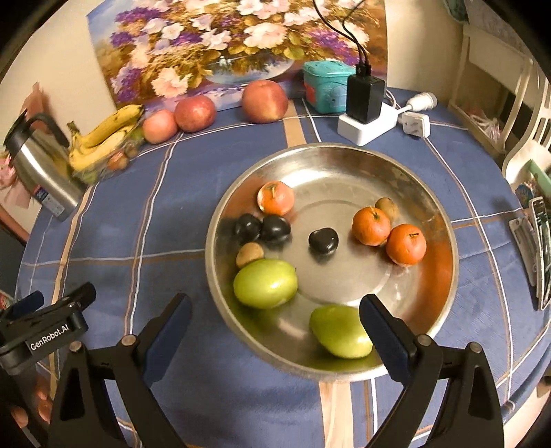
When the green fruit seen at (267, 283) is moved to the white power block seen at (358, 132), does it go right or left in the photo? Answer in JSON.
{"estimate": "right"}
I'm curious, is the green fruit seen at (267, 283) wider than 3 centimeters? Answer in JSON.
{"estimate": true}
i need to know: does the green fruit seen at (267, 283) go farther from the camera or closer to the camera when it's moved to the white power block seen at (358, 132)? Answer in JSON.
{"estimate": "farther"}
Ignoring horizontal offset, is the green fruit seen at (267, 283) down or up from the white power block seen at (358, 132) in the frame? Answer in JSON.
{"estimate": "down"}
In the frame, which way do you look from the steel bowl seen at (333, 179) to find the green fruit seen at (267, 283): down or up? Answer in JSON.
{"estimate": "down"}
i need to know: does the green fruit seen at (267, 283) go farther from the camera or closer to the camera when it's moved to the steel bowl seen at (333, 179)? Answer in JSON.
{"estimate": "farther"}
